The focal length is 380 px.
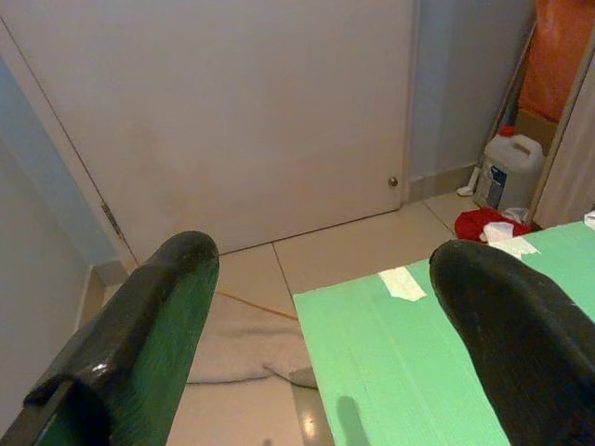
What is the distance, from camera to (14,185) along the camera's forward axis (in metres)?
0.818

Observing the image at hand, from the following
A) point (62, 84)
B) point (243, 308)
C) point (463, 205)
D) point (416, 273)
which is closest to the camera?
point (416, 273)

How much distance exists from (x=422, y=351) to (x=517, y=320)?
0.916ft

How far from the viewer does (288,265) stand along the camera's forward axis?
107.3cm

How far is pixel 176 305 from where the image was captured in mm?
73

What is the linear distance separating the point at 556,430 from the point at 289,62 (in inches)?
35.56

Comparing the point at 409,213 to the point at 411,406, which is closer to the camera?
the point at 411,406

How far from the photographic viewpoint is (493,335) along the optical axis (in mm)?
77

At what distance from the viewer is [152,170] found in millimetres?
923

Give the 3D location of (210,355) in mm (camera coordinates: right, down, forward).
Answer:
(-208, 303, 863)

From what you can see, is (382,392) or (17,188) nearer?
(382,392)

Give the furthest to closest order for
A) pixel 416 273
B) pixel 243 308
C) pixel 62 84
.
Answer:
pixel 243 308, pixel 62 84, pixel 416 273

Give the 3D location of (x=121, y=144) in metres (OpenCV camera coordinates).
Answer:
(-0.416, -0.181, 0.871)

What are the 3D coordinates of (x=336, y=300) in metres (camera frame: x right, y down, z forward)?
(0.035, 0.079, 0.383)

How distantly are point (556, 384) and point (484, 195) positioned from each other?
3.880 ft

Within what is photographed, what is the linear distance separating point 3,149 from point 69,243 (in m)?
0.268

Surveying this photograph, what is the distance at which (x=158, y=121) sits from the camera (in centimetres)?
86.4

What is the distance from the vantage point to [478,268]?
0.271 ft

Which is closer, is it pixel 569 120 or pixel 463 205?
pixel 569 120

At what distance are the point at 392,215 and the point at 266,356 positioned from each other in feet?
1.956

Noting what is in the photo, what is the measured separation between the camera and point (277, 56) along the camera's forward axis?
0.855 m

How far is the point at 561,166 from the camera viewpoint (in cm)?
87.9

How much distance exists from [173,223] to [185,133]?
0.257 meters
